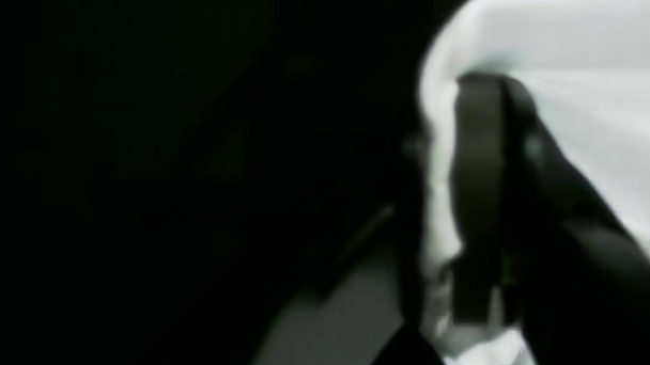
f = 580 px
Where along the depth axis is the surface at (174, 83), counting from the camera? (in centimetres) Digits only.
21.0

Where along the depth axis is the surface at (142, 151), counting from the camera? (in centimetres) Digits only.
21.0

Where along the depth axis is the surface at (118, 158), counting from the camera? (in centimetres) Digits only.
21.3

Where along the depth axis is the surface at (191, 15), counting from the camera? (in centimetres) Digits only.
21.2

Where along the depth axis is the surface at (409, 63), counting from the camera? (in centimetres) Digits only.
18.4

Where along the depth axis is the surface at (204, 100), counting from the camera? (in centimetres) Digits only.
20.6

